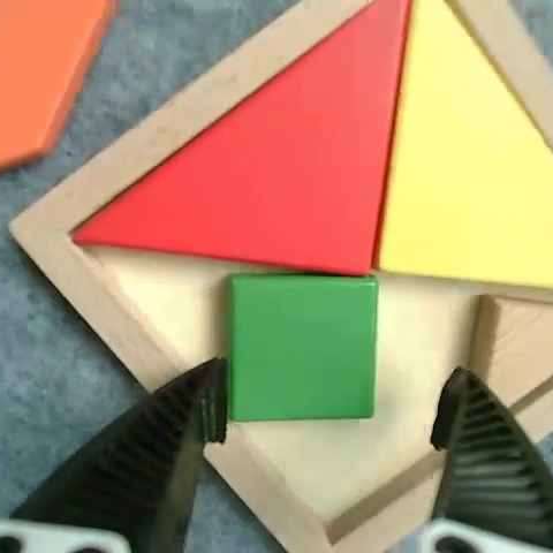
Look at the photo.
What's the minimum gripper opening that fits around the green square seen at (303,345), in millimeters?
about 37 mm
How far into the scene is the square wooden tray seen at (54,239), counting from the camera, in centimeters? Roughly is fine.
about 12 cm
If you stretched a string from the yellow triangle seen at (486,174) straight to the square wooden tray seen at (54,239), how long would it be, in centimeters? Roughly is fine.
about 11 cm
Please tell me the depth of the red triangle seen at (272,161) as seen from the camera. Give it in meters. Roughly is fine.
about 0.12 m
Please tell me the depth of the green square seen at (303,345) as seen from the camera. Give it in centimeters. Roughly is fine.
about 13 cm
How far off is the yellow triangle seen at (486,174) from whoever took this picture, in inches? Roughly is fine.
about 5 in
